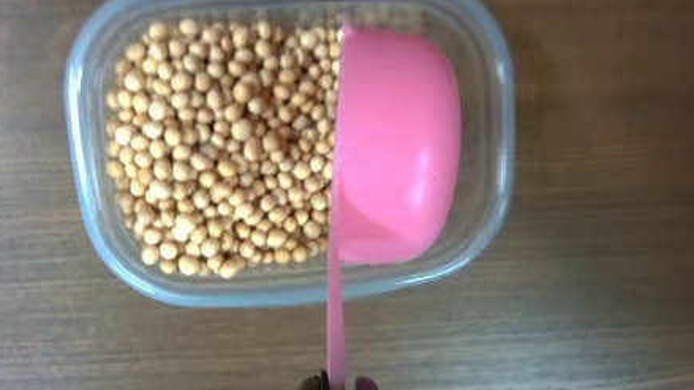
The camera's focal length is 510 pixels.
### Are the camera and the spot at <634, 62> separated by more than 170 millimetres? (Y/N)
Y.

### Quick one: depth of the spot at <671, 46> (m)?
0.28 metres from the camera.

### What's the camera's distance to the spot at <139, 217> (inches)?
Estimated at 7 inches.

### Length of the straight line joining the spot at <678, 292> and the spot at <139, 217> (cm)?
approx 31 centimetres

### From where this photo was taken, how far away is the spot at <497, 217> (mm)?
Close to 201 millimetres.

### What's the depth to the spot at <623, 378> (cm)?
I'd estimate 31 centimetres.

